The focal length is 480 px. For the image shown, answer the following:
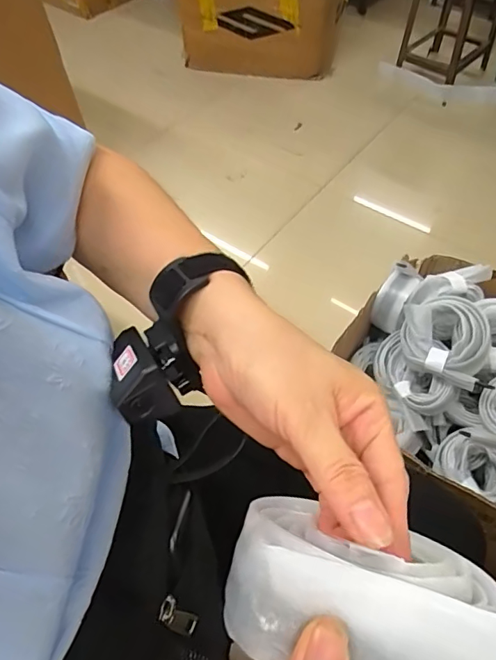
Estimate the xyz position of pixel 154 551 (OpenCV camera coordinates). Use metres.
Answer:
(-0.053, 0.129, 0.287)

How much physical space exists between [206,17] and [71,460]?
1.665 m

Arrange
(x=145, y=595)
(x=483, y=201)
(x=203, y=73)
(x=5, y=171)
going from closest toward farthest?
(x=5, y=171), (x=145, y=595), (x=483, y=201), (x=203, y=73)

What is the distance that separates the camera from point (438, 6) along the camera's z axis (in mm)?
1977

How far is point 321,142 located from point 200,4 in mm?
562

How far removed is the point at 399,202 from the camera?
4.970 ft

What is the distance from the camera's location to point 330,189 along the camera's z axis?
156.4 cm

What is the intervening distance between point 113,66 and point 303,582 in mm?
2084

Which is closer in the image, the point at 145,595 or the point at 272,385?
the point at 272,385

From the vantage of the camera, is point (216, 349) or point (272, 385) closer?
point (272, 385)

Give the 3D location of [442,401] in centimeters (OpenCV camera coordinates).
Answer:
(28.2, 10.4, 68.5)

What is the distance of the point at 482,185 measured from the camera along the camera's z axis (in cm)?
144.9

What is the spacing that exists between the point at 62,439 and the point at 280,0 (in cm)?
158.4

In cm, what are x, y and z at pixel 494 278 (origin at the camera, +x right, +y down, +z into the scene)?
(40.1, -8.3, 76.0)

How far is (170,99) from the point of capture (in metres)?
1.743

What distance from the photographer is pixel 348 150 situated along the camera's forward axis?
1537mm

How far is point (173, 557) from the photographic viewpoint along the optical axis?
29.1cm

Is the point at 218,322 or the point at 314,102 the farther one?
the point at 314,102

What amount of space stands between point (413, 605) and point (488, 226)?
1.469 m

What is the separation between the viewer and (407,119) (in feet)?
4.980

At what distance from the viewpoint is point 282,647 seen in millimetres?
183

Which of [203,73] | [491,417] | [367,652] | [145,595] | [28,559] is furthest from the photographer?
[203,73]

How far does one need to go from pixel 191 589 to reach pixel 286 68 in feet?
5.389
